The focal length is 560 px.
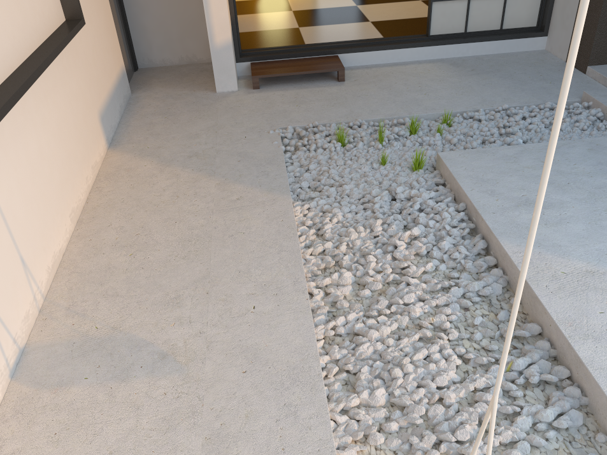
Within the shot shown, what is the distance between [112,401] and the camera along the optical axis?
1817mm

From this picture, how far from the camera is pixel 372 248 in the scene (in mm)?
2532

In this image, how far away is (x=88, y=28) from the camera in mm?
3486

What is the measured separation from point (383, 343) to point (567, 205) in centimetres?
120

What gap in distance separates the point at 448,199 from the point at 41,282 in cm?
189

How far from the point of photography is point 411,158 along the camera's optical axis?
3.23 m

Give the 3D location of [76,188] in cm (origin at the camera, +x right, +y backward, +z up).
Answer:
(-115, -288, 19)

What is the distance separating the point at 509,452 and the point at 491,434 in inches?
34.0

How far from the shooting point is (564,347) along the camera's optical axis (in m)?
1.88

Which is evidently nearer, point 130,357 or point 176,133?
point 130,357

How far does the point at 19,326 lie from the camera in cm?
205

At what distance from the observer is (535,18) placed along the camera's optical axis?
478 cm

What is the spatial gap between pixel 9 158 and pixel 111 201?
0.84m

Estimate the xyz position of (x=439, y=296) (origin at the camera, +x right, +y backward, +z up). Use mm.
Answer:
(538, -2210, -275)

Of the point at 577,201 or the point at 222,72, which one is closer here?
the point at 577,201

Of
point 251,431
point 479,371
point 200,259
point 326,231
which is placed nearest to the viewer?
point 251,431

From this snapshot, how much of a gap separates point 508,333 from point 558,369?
1287 millimetres

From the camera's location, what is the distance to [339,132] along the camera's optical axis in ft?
11.2

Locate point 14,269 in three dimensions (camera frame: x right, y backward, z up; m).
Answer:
(-1.07, -2.08, -0.16)

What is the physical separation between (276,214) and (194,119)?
1.44 meters

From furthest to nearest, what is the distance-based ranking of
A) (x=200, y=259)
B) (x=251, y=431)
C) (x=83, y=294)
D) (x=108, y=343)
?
(x=200, y=259) > (x=83, y=294) > (x=108, y=343) > (x=251, y=431)

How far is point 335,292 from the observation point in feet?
7.51

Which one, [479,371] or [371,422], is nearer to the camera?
[371,422]
